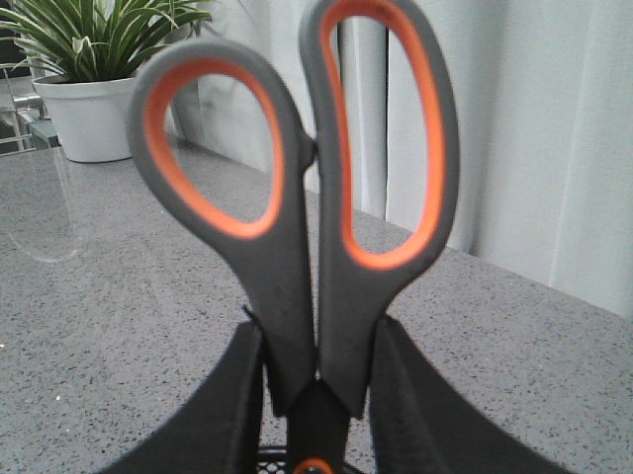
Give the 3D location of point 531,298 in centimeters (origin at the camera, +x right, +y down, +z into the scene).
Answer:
(17.9, 6.1, 41.2)

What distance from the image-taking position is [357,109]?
0.575 m

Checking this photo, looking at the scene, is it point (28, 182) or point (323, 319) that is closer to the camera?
point (323, 319)

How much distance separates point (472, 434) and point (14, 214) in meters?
0.701

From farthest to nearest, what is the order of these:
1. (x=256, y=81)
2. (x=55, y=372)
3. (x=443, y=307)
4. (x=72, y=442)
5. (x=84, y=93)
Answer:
1. (x=84, y=93)
2. (x=443, y=307)
3. (x=55, y=372)
4. (x=72, y=442)
5. (x=256, y=81)

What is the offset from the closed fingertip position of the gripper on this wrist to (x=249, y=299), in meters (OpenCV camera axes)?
(-0.019, -0.013, 0.007)

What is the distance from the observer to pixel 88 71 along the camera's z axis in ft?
2.491

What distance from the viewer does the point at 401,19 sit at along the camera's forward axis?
0.124m

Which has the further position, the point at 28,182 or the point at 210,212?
the point at 28,182

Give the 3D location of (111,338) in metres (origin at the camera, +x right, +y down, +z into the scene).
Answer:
(-0.162, 0.086, 0.377)

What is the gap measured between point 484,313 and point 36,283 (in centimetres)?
40.5

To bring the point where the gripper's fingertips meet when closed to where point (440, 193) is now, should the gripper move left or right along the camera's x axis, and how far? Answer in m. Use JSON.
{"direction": "right", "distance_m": 0.031}

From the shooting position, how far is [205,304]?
41.7 cm

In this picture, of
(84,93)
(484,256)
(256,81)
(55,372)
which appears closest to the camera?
(256,81)

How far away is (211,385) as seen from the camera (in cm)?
8.5

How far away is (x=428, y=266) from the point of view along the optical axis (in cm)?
13.0

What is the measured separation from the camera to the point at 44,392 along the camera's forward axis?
32.4 centimetres

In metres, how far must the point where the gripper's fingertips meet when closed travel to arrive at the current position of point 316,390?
0.016

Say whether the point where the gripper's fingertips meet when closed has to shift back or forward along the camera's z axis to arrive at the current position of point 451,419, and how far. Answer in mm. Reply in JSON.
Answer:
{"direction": "back", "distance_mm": 44}

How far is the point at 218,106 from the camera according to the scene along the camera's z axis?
2.663ft

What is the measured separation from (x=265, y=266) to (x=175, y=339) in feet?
0.920

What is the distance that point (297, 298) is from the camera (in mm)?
124

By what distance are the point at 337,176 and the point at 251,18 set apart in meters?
0.643

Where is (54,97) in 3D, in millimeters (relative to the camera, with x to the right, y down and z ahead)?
(-414, -202, 762)

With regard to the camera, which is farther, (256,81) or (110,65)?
(110,65)

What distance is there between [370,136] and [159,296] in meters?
0.285

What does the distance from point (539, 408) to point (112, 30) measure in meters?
0.744
